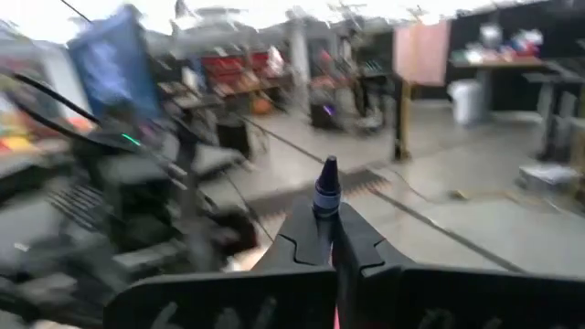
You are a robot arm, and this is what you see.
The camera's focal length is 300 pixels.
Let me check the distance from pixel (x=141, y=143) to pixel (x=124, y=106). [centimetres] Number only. 84.3
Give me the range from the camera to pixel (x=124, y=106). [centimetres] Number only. 105.2
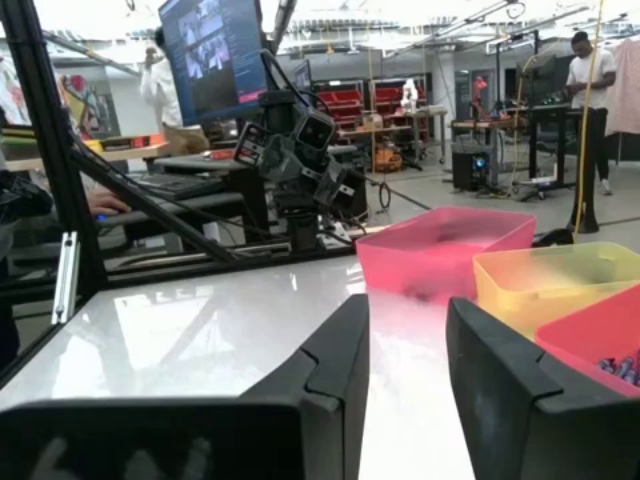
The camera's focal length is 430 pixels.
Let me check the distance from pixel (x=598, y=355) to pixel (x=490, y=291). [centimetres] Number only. 11.8
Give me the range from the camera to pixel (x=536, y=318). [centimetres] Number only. 42.8
